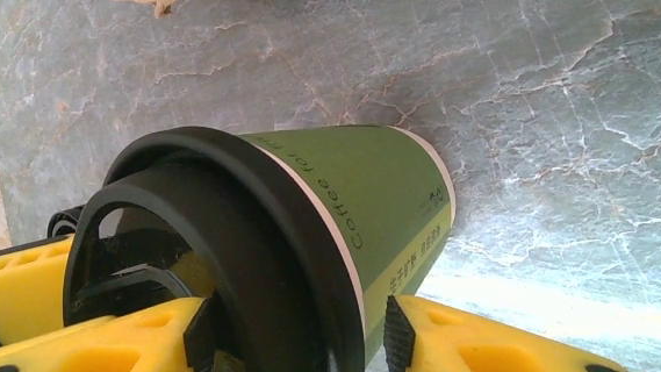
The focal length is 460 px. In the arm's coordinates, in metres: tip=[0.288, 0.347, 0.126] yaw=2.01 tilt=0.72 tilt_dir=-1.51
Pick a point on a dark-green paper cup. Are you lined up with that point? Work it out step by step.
Dark-green paper cup: at (387, 190)
Going straight down, the gripper lands at: (300, 315)
Offset right in the picture ≈ -0.004 m
Offset up in the picture ≈ 0.015 m
Picture right, in the arm's axes = (cos(yaw), sin(yaw)) = (cos(2.01), sin(2.01)) = (-0.425, 0.905)
Picture up, in the arm's axes = (-sin(yaw), cos(yaw)) = (-0.905, -0.425)
Move = offset right · picture right + offset up · picture up = -0.004 · (-0.425, 0.905) + 0.015 · (-0.905, -0.425) = (-0.012, -0.010) m
New position = tip + move = (0.288, 0.347) + (-0.012, -0.010) = (0.276, 0.337) m
Distance to move = √((-0.012)² + (-0.010)²) = 0.016 m
Lined up (within 0.02 m)? 0.016 < 0.02, so yes
